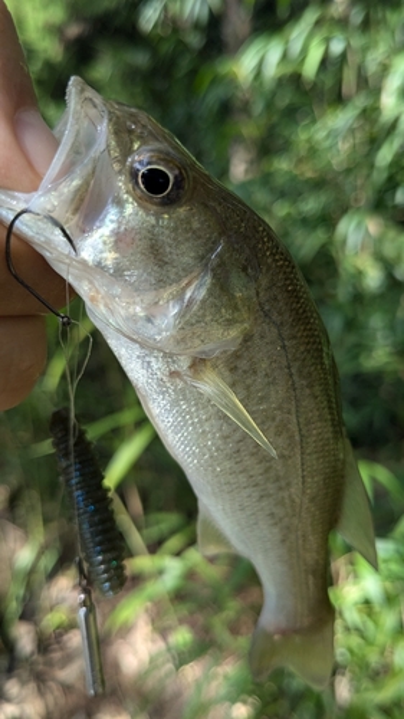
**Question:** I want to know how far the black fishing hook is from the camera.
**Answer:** 141 millimetres.

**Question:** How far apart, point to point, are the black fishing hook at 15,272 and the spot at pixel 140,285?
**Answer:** 26 millimetres.

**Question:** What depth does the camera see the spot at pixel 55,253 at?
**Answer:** 139 millimetres.

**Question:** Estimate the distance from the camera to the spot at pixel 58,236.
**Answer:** 137 millimetres.

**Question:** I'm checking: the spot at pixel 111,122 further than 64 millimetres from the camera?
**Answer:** Yes.

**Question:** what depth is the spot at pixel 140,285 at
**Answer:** 146 millimetres.

